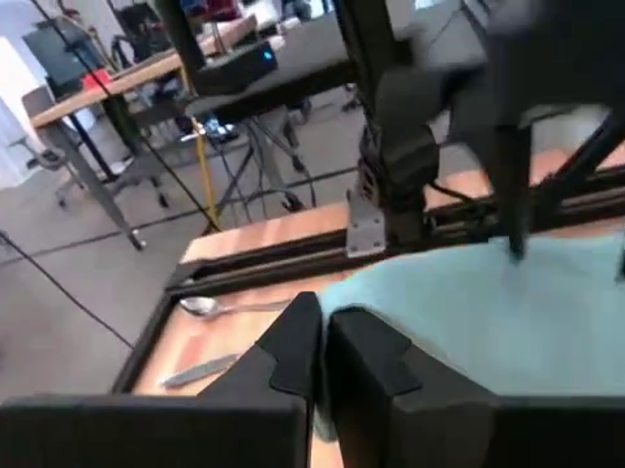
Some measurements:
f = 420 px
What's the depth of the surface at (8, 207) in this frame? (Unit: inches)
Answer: approximately 182 in
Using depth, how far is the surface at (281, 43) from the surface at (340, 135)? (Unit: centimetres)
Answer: approximately 241 cm
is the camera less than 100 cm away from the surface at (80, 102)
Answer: no
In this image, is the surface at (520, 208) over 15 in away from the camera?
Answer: no
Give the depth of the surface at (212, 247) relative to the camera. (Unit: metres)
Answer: approximately 0.74 m
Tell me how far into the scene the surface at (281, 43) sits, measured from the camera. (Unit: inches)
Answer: approximately 36 in
